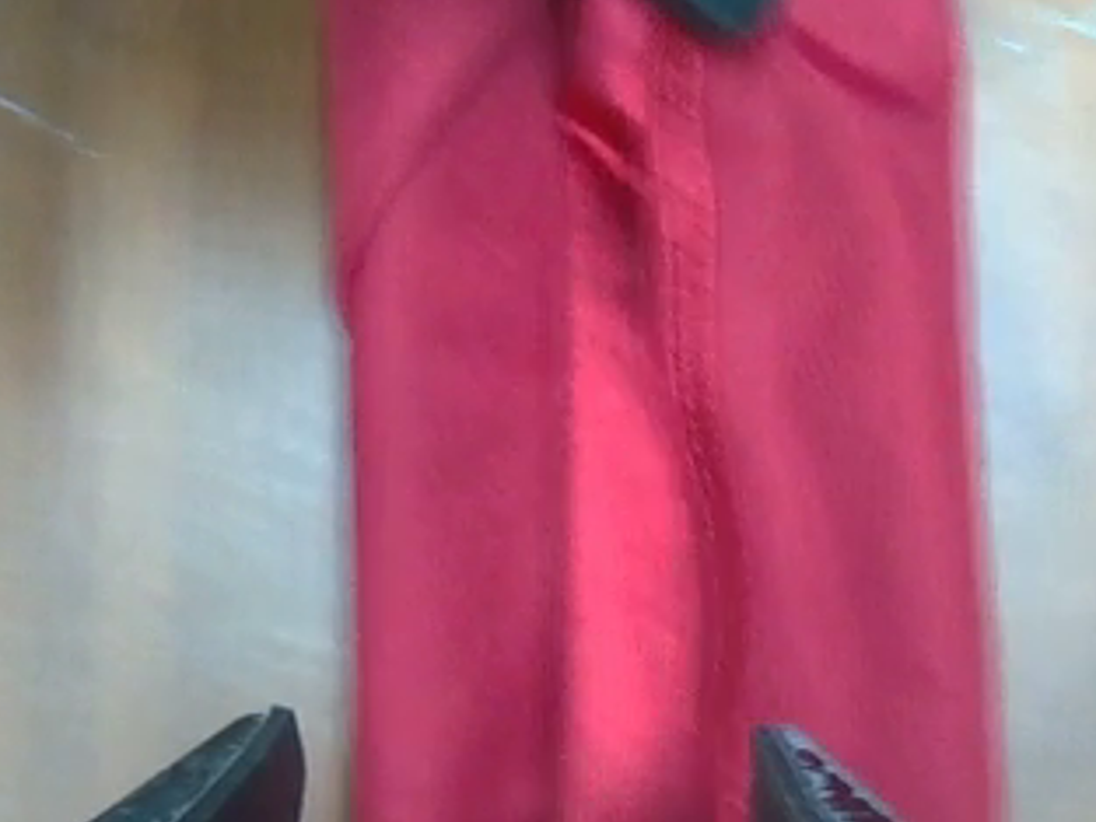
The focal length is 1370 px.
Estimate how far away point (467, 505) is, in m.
0.19
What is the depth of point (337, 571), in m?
0.19
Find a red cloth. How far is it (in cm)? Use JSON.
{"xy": [656, 295], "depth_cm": 18.9}
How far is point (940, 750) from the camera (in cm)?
18.7
